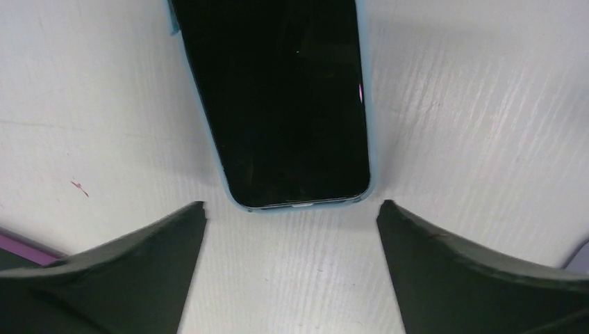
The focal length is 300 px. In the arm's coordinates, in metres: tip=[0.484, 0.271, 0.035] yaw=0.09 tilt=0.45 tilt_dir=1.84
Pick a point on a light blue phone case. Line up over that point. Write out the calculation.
Light blue phone case: pixel (334, 203)
Spot straight below the gripper: (292, 203)
Offset right in the image ≈ 0.021 m
Offset up in the image ≈ -0.001 m
Image right, in the arm's axes = (cos(yaw), sin(yaw)) = (cos(0.09), sin(0.09)) = (0.996, 0.090)
Image up, in the arm's axes = (-sin(yaw), cos(yaw)) = (-0.090, 0.996)
Move = offset right · image right + offset up · image up = 0.021 · (0.996, 0.090) + (-0.001) · (-0.090, 0.996) = (0.021, 0.001) m
Target = tip + move = (0.484, 0.271) + (0.021, 0.001) = (0.505, 0.272) m
Distance to move = √(0.021² + 0.001²) = 0.021 m
Lined up to begin with (within 0.02 m)? 0.021 ≥ 0.02, so no
